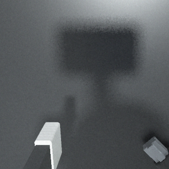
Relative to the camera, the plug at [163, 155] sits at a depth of 19.1 cm.
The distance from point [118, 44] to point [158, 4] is 3.7 cm.
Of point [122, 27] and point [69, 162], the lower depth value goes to point [122, 27].
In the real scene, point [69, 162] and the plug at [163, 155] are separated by 7.3 cm, point to point.
